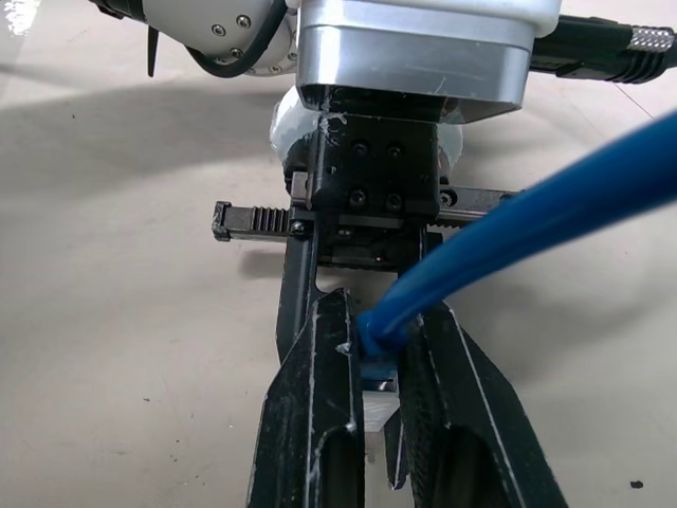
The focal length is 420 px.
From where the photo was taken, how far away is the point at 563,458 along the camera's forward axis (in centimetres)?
11.8

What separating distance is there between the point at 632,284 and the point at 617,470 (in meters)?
0.069

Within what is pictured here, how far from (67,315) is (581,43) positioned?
0.177 meters

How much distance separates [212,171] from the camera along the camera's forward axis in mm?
187

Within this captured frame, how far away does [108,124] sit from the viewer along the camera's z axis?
0.206 metres

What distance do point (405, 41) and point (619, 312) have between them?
0.417 feet

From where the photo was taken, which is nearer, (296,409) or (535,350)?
(296,409)

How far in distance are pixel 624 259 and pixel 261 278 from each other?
5.46 inches

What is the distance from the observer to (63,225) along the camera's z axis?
167mm

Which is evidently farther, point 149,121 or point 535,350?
point 149,121

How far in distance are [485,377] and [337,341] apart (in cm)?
2.4

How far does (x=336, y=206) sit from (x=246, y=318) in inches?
2.42

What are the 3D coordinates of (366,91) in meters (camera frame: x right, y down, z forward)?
(0.007, -0.033, 0.085)

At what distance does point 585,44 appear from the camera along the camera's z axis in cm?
10.7

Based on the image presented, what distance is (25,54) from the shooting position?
24.0 cm

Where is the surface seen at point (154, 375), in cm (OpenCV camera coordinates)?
(-5.6, 3.8, 13.1)

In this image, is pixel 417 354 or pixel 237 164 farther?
pixel 237 164

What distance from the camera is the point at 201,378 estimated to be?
131 mm

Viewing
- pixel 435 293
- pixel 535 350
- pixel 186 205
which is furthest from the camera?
pixel 186 205

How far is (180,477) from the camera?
115mm

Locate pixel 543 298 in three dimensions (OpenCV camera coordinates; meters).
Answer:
(0.075, 0.016, 0.148)

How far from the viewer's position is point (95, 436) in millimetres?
120

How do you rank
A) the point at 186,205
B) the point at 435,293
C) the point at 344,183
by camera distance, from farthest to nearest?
the point at 186,205 > the point at 344,183 > the point at 435,293
